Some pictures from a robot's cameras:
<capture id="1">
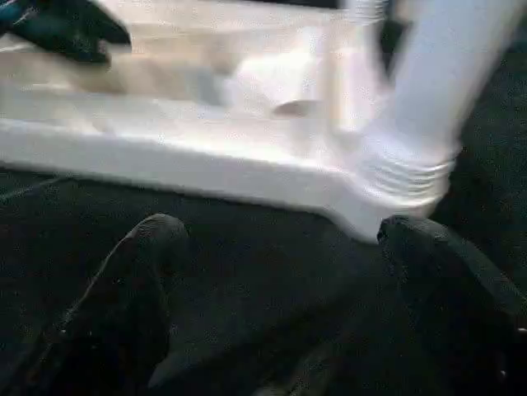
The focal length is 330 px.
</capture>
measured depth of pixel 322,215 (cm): 25
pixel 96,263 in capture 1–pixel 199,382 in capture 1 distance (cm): 10
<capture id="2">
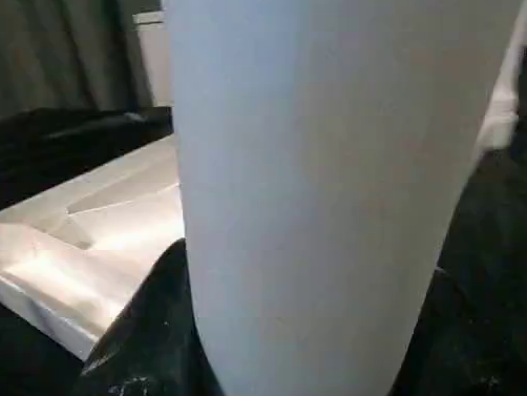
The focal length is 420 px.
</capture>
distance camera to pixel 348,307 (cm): 6
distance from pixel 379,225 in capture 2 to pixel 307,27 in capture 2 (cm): 3
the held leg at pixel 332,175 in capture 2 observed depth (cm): 5
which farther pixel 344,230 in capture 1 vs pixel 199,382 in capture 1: pixel 344,230 in capture 1
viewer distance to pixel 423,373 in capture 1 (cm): 18
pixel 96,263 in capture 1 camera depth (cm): 20
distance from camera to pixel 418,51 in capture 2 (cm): 5
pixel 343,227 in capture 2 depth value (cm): 5
